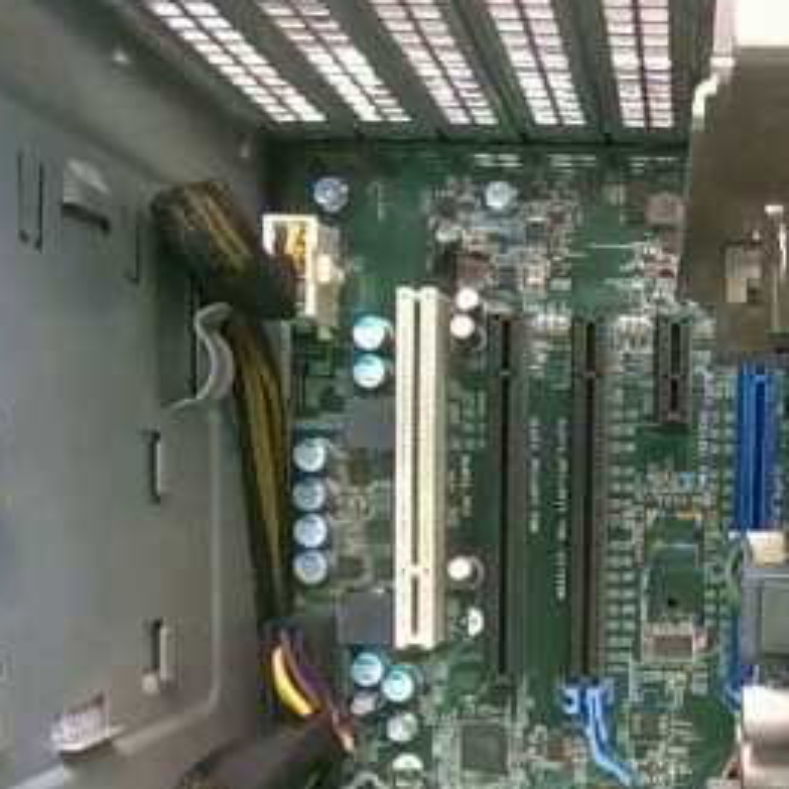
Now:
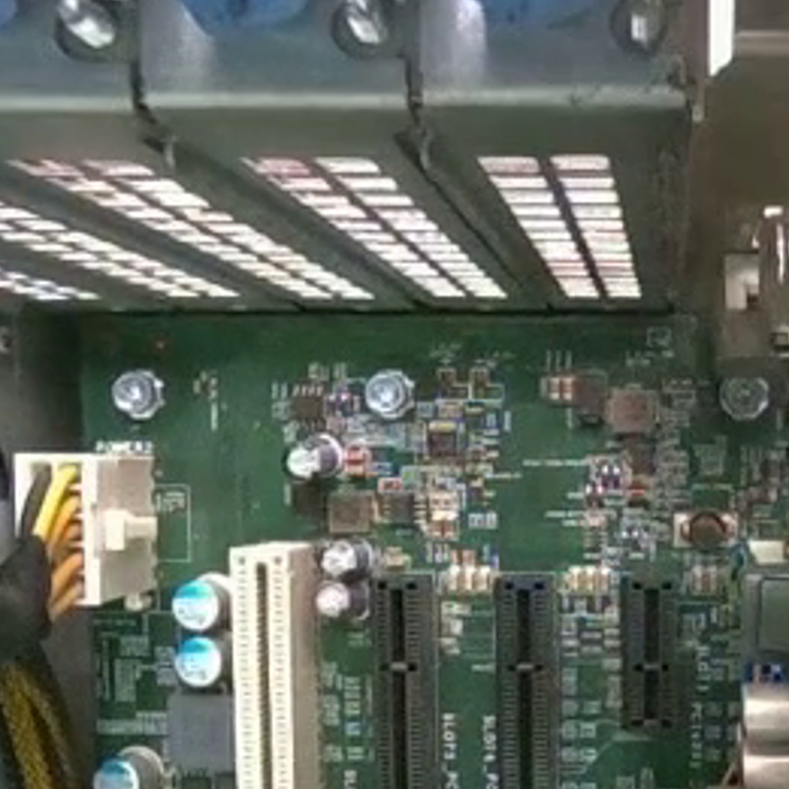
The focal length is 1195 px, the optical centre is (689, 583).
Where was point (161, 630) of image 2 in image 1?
[339, 357]
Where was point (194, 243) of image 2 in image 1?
[411, 57]
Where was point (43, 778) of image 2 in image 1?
[265, 441]
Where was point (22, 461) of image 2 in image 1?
[268, 220]
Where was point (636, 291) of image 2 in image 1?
[671, 117]
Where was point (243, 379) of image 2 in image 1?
[401, 186]
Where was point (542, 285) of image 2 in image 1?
[605, 113]
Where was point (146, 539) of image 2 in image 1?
[337, 288]
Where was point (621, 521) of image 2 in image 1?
[654, 286]
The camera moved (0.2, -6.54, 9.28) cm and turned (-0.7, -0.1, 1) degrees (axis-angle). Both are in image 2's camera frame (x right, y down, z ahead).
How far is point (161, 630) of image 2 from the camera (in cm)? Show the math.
In image 1: (339, 357)
Lens distortion: small
Corrected for the turn = (339, 357) rotated by (0.7, 0.1, -1) degrees = (336, 348)
Shift in y = 348 − 630 = -282 px
Pixels from centre = 348 − 583 = -235 px
Depth = (focal length × move down − pixels from centre × move ahead) ÷ shift = (1195 × (-6.54) − (-235) × 9.28) ÷ (-282) = (-7815.3 − (-2180.8)) ÷ (-282) = -5634.5 ÷ (-282) = 20.0 cm
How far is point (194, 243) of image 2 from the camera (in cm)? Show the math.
In image 1: (411, 57)
Lens distortion: small
Corrected for the turn = (411, 57) rotated by (0.7, 0.1, -1) degrees = (402, 45)
Shift in x = 402 − 194 = 208 px
Pixels from centre = 402 − 689 = -287 px
Depth = (focal length × move right − pixels from centre × move ahead) ÷ shift = (1195 × 0.2 − (-287) × 9.28) ÷ 208 = (239 − (-2663.36)) ÷ 208 = 2902.36 ÷ 208 = 14.0 cm
